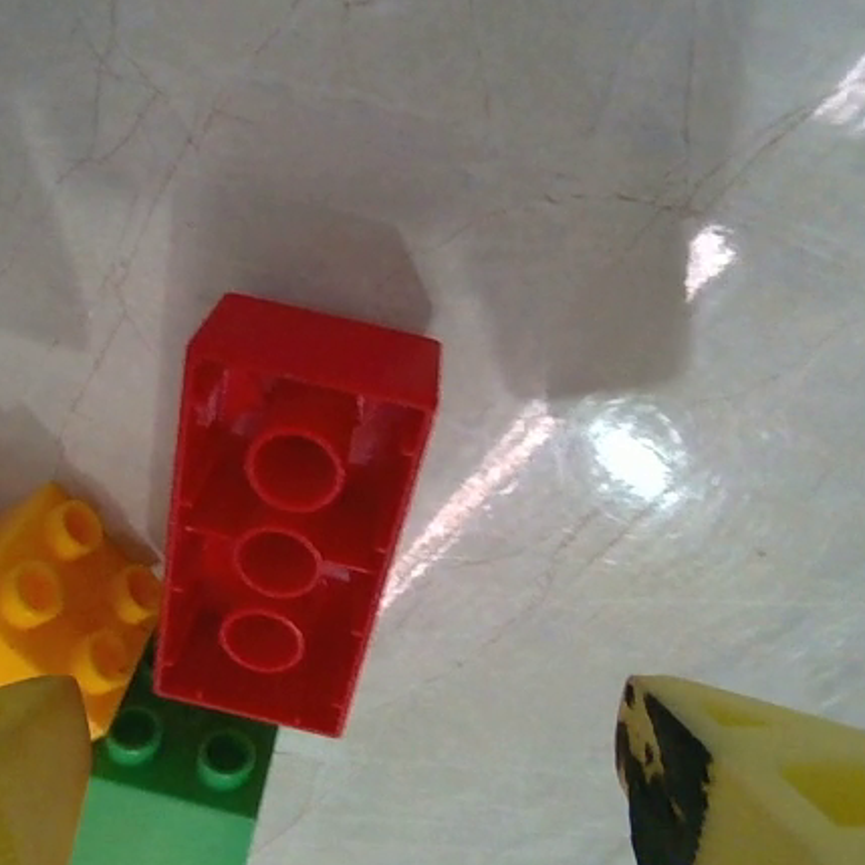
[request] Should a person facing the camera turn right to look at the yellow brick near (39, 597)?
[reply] Yes
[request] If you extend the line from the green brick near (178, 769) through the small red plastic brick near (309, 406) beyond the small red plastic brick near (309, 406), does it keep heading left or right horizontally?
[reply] Right
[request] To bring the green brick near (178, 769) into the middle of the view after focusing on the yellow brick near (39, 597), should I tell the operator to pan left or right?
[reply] Right
